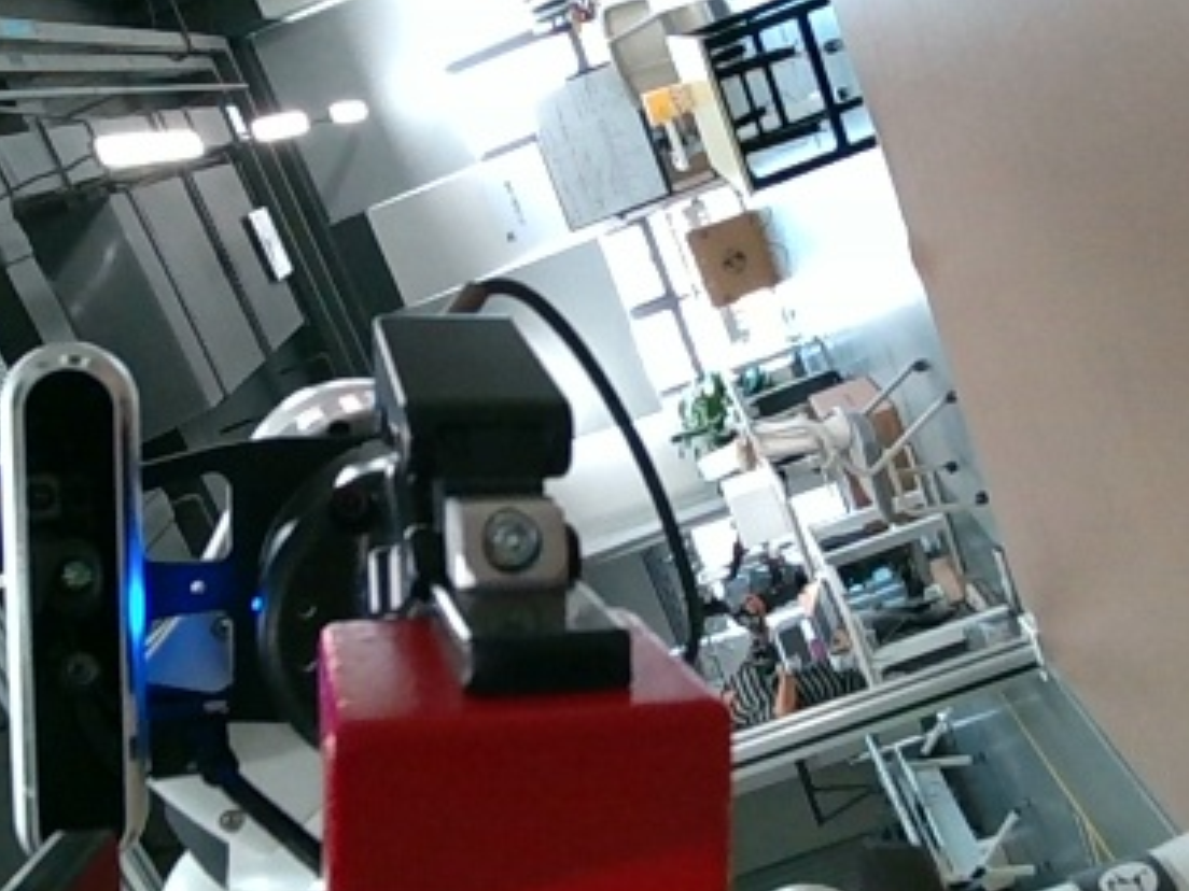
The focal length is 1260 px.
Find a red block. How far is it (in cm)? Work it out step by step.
Position in the image: (525, 844)
Opposite edges: (328, 871), (725, 863)
Size in pixels = sqrt((725 - 328)^2 + (871 - 863)^2) = 397 px
Real size ≈ 4.6 cm
Distance from the camera = focal length * real size / size in pixels = 1260 * 4.6 / 397 = 14.6 cm
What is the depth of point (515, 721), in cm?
14.5
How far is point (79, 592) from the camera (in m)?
0.263
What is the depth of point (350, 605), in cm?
27.1
